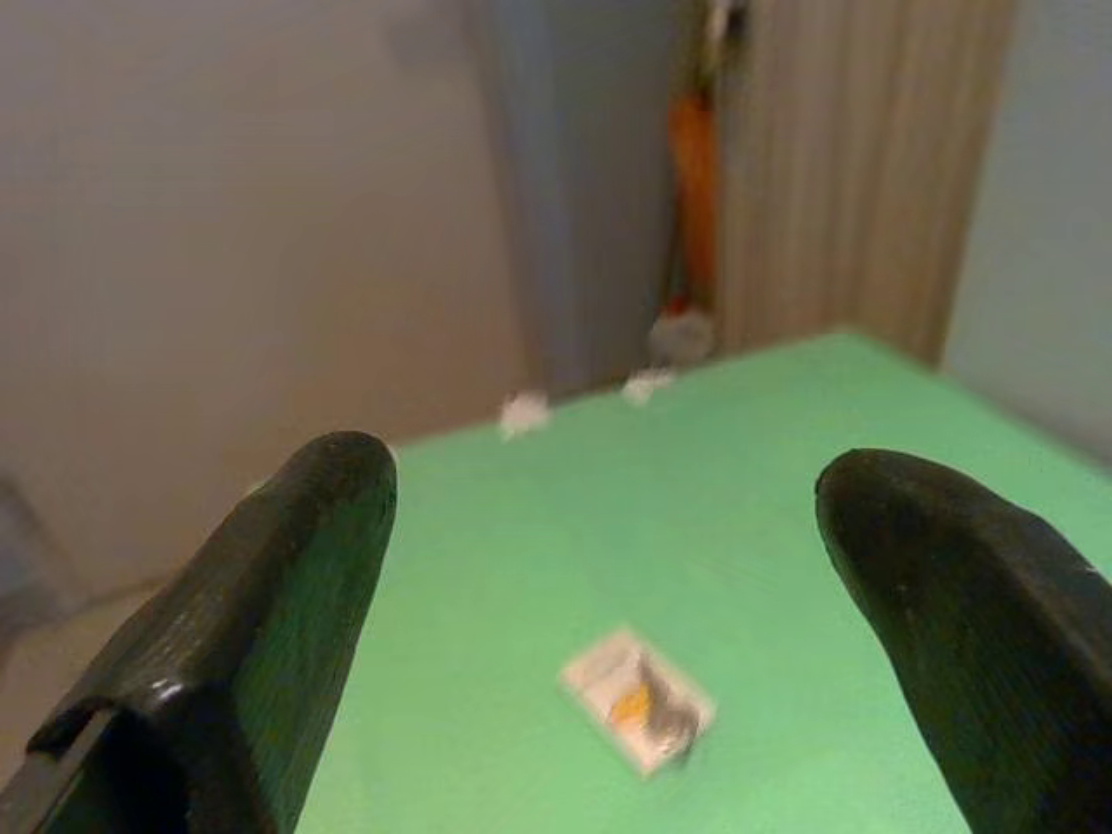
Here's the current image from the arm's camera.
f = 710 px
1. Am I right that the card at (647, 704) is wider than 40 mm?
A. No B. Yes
B.
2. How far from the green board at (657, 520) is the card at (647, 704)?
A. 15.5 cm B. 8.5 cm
A.
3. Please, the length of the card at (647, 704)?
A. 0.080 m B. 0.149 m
A.
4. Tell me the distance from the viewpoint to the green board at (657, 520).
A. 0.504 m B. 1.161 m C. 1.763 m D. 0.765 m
A.
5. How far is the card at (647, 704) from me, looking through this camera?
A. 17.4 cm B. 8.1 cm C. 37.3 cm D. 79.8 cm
C.
